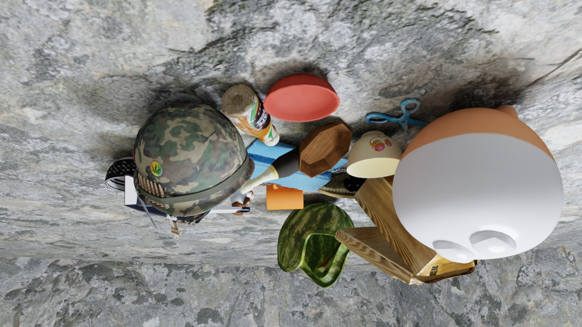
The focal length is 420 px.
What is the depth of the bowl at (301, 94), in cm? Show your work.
Opposite edges: (263, 101), (339, 101)
True size ≈ 12.3 cm
Apparent size = 339 - 263 = 76 px
Distance from the camera = focal length · true size / apparent size = 420 · 12.3 / 76 = 68.0 cm
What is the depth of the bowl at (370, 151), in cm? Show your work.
Opposite edges: (349, 154), (401, 154)
True size ≈ 10.8 cm
Apparent size = 401 - 349 = 52 px
Distance from the camera = focal length · true size / apparent size = 420 · 10.8 / 52 = 87.2 cm
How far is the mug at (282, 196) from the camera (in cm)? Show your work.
Opposite edges: (266, 197), (303, 197)
True size ≈ 9.9 cm
Apparent size = 303 - 266 = 37 px
Distance from the camera = focal length · true size / apparent size = 420 · 9.9 / 37 = 112.4 cm
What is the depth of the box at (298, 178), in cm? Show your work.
Opposite edges: (247, 148), (338, 168)
True size ≈ 21.7 cm
Apparent size = √((338 - 247)² + (168 - 148)²) = 93 px
Distance from the camera = focal length · true size / apparent size = 420 · 21.7 / 93 = 98.0 cm
